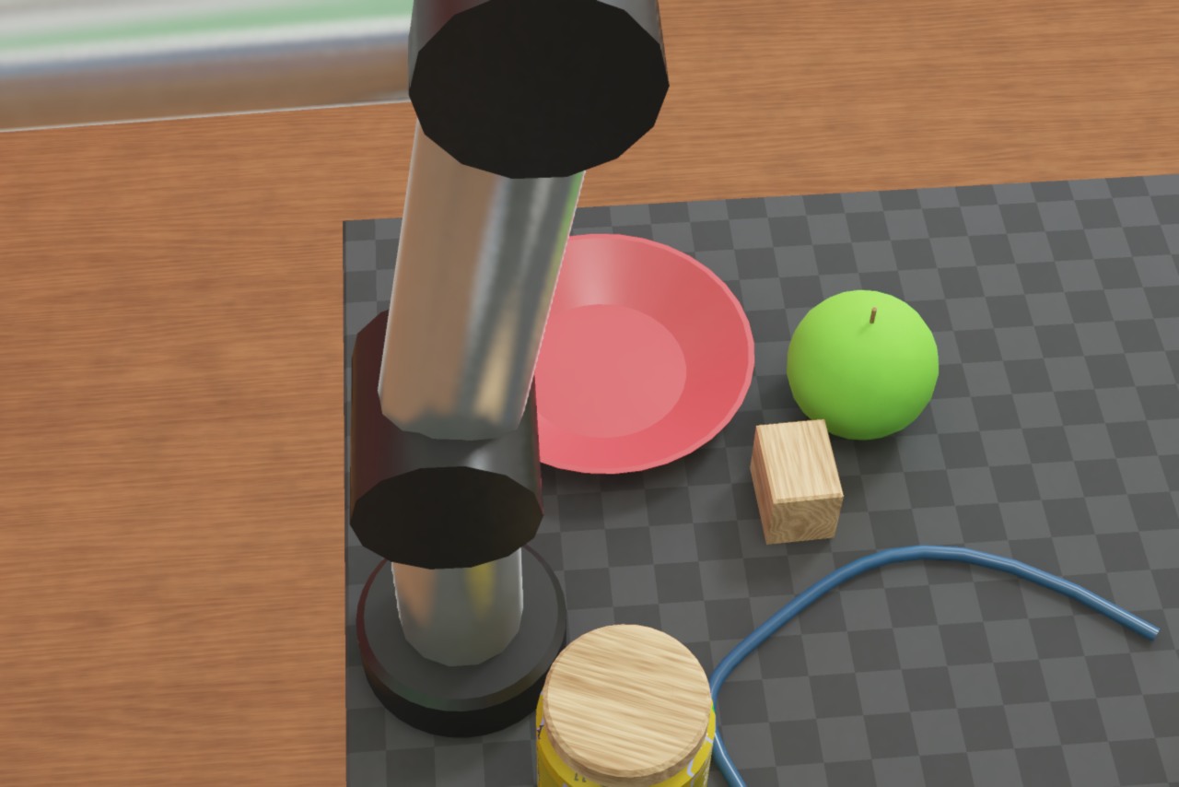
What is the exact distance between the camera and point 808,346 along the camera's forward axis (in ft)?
2.944

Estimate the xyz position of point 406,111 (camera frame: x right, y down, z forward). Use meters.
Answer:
(-0.234, -0.360, 2.310)

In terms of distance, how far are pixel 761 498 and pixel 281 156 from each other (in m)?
1.486

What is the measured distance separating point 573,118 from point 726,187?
1733 mm

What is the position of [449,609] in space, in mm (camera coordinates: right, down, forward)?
(-60, 93, 774)

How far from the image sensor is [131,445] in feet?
6.560

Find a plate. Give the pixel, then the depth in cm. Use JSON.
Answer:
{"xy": [636, 357], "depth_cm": 95.9}

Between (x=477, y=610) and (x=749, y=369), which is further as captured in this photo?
(x=749, y=369)

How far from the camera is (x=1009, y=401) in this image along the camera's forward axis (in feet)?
3.117

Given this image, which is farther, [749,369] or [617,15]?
[749,369]

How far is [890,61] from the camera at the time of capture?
237.5 centimetres

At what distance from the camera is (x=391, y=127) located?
2.293 metres

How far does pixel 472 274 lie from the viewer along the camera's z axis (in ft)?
1.957

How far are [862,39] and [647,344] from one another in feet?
5.049

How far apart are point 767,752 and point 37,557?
127.2 centimetres

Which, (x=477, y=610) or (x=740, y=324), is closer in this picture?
(x=477, y=610)

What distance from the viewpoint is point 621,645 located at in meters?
0.737

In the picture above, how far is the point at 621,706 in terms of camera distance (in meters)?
0.721
